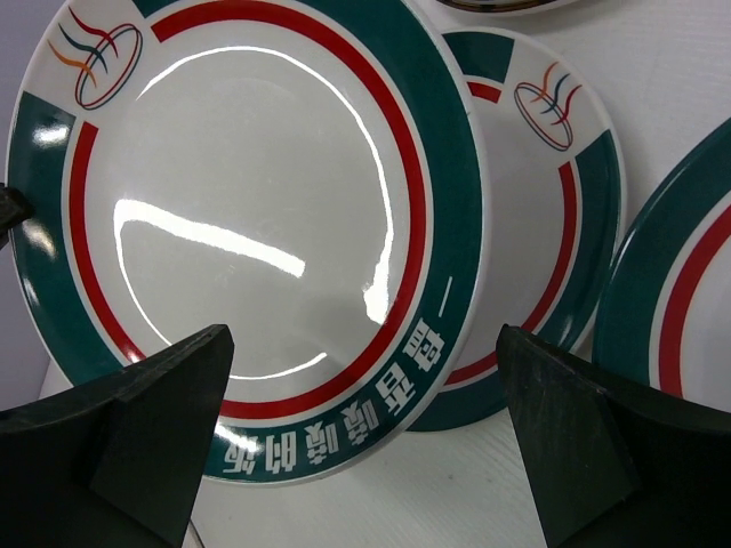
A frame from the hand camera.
Question: Measuring x from the photo's centre, increasing to the left, is the green-rimmed plate @ (664, 320)'s horizontal error positive or negative?
Answer: Negative.

Question: Which image half, right or left, should the arm drop a lid in so it is on the other side from the part of the green-rimmed plate @ (664, 320)?
Answer: Left.

